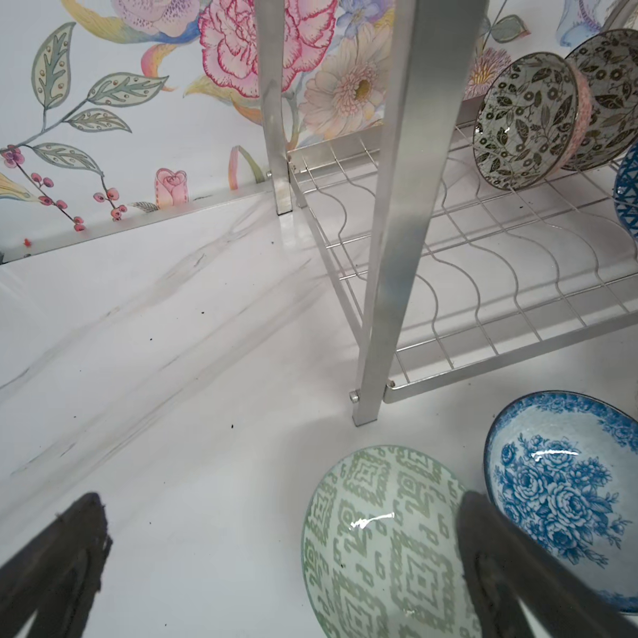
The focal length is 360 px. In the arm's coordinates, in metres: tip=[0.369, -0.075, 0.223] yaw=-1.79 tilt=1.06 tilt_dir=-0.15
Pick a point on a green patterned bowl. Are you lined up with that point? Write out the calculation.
Green patterned bowl: at (380, 559)
Spot straight below the gripper: (312, 548)
Offset right in the image ≈ 0.047 m
Offset up in the image ≈ -0.006 m
Image right, in the arm's axes = (cos(yaw), sin(yaw)) = (cos(-1.79), sin(-1.79)) = (-0.217, -0.976)
Image up, in the arm's axes = (-sin(yaw), cos(yaw)) = (0.976, -0.217)
Move = offset right × image right + offset up × image up = 0.047 × (-0.217, -0.976) + (-0.006) × (0.976, -0.217) = (-0.016, -0.045) m
Target = tip + move = (0.369, -0.075) + (-0.016, -0.045) = (0.353, -0.120) m
Length of the move = √((-0.016)² + (-0.045)²) = 0.048 m
Lined up (within 0.02 m)? 0.048 ≥ 0.02, so no
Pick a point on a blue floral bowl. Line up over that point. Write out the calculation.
Blue floral bowl: at (586, 481)
Spot straight below the gripper: (312, 548)
Offset right in the image ≈ 0.200 m
Offset up in the image ≈ 0.036 m
Image right, in the arm's axes = (cos(yaw), sin(yaw)) = (cos(-1.79), sin(-1.79)) = (-0.217, -0.976)
Image up, in the arm's axes = (-sin(yaw), cos(yaw)) = (0.976, -0.217)
Move = offset right × image right + offset up × image up = 0.200 × (-0.217, -0.976) + 0.036 × (0.976, -0.217) = (-0.008, -0.203) m
Target = tip + move = (0.369, -0.075) + (-0.008, -0.203) = (0.361, -0.278) m
Length of the move = √((-0.008)² + (-0.203)²) = 0.203 m
Already lined up (within 0.02 m)? 0.203 ≥ 0.02, so no
